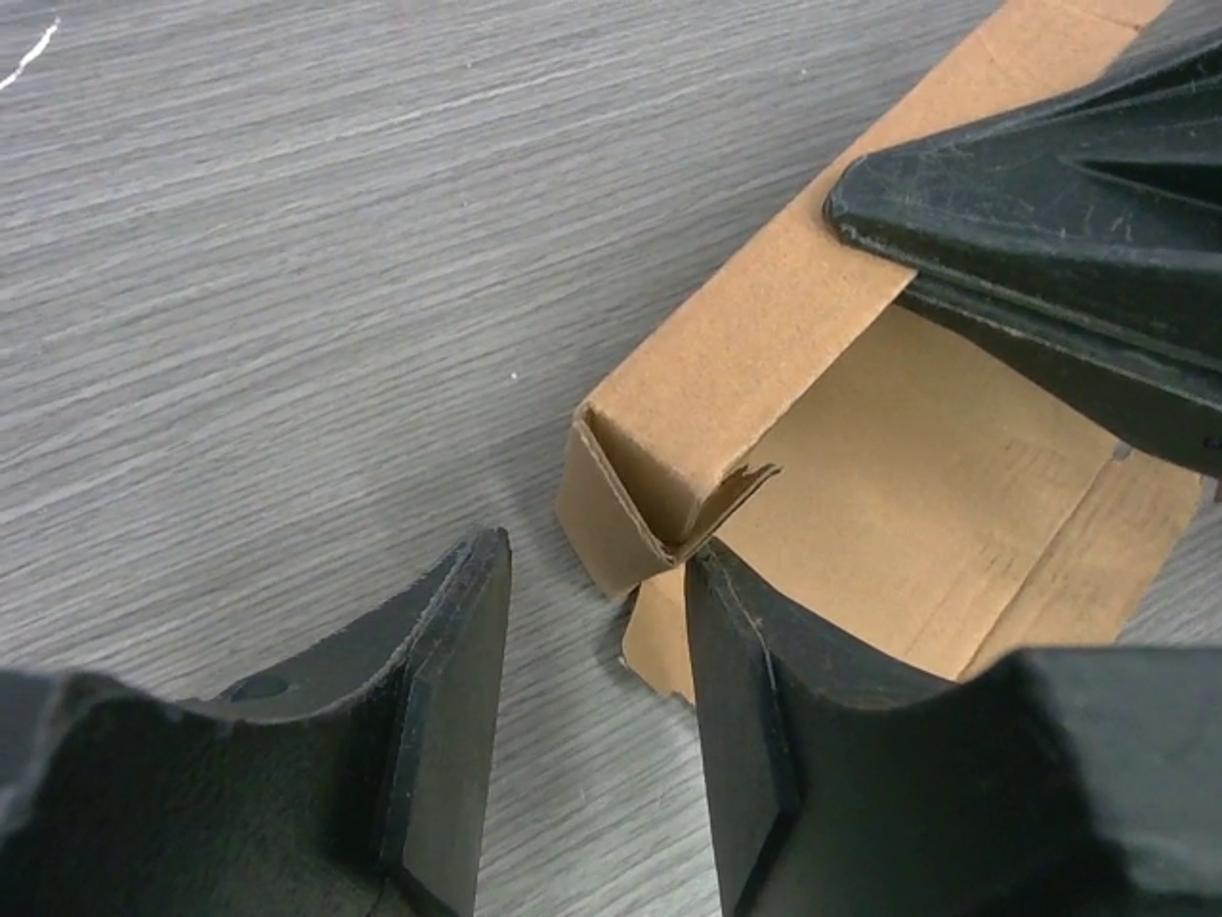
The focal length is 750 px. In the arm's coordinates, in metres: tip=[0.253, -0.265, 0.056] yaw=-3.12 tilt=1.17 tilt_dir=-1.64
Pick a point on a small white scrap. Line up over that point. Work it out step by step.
Small white scrap: pixel (35, 52)
Going straight down, the gripper lands at: (596, 554)
Error right in the image ≈ -0.138 m
Error up in the image ≈ 0.129 m
Image right, in the arm's axes = (cos(yaw), sin(yaw)) = (cos(-3.12), sin(-3.12)) = (-1.000, -0.022)
Image up, in the arm's axes = (-sin(yaw), cos(yaw)) = (0.022, -1.000)
Move = error right × image right + error up × image up = -0.138 × (-1.000, -0.022) + 0.129 × (0.022, -1.000) = (0.141, -0.126) m
New position = tip + move = (0.253, -0.265) + (0.141, -0.126) = (0.394, -0.391) m
Distance to move = √(0.141² + (-0.126)²) = 0.189 m
Lined up before the move (within 0.02 m)? 0.189 ≥ 0.02, so no
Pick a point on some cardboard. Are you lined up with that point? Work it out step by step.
Cardboard: pixel (948, 514)
Going straight down, the gripper lands at: (596, 554)
Error right in the image ≈ 0.109 m
Error up in the image ≈ 0.021 m
Image right, in the arm's axes = (cos(yaw), sin(yaw)) = (cos(-3.12), sin(-3.12)) = (-1.000, -0.022)
Image up, in the arm's axes = (-sin(yaw), cos(yaw)) = (0.022, -1.000)
Move = error right × image right + error up × image up = 0.109 × (-1.000, -0.022) + 0.021 × (0.022, -1.000) = (-0.109, -0.023) m
New position = tip + move = (0.253, -0.265) + (-0.109, -0.023) = (0.144, -0.288) m
Distance to move = √((-0.109)² + (-0.023)²) = 0.111 m
Lined up (within 0.02 m)? 0.111 ≥ 0.02, so no
